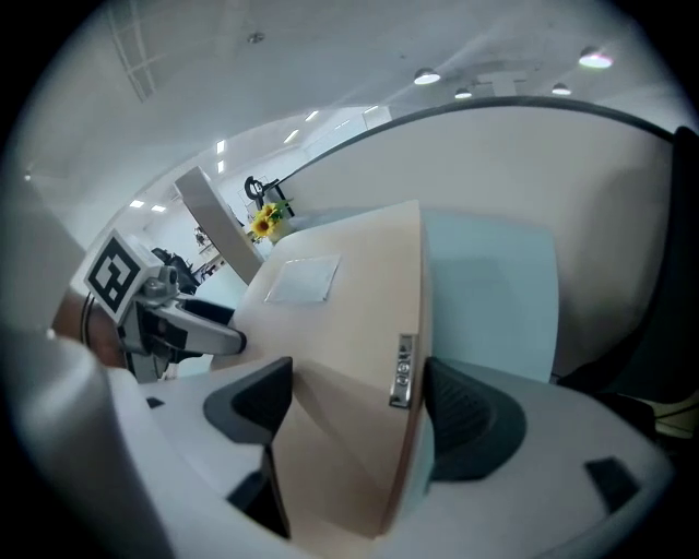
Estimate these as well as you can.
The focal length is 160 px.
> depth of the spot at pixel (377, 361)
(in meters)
About 0.081 m from the camera.
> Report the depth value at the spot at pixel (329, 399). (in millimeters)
It's roughly 77 mm from the lens.
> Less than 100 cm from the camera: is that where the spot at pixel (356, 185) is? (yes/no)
Yes
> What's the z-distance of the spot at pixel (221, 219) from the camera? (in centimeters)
The depth is 26.8 cm.
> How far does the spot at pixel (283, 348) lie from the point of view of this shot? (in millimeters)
It's about 105 mm away.
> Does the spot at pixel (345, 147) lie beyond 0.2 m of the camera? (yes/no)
Yes
